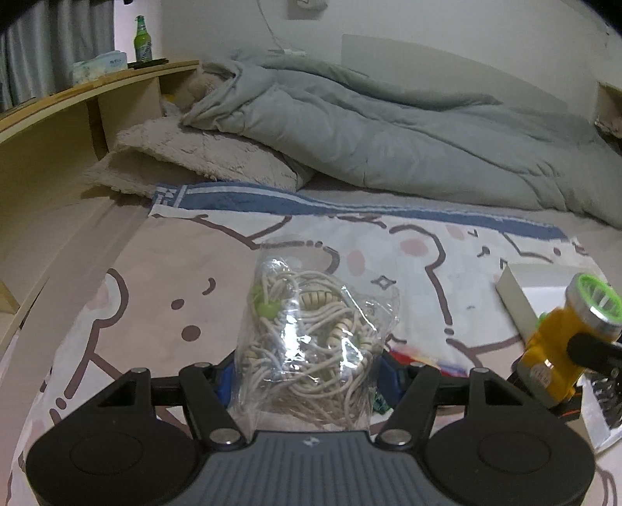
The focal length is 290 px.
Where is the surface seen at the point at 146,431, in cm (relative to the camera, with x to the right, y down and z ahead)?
(-4.0, 3.6, 5.6)

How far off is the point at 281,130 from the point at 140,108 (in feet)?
1.824

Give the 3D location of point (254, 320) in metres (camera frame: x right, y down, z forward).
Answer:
(-0.027, 0.017, 0.136)

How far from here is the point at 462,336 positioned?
34.4 centimetres

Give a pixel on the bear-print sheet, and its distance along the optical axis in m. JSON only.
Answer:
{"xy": [163, 296], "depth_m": 0.363}

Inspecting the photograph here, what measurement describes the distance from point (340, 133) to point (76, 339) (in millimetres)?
625

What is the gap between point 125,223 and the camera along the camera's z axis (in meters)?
0.513

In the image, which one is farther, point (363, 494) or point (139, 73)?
point (139, 73)

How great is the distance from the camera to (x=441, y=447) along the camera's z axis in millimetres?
52

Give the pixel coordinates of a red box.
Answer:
[420, 356]

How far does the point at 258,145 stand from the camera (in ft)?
1.840

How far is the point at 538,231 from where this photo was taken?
54.9 cm

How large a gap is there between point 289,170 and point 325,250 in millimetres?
260

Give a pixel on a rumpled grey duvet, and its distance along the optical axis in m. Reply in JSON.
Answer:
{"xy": [388, 136], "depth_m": 0.633}

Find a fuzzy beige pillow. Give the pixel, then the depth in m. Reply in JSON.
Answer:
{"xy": [194, 159], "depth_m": 0.501}

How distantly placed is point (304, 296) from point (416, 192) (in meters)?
0.605

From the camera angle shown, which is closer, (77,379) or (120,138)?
(77,379)

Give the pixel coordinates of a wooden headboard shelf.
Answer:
(77, 113)

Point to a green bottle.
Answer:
[142,39]

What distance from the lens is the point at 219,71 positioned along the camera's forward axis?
49.3cm

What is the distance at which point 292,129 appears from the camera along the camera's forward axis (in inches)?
21.37

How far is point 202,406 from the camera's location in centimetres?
7.5

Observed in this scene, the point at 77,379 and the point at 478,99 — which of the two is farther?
the point at 478,99
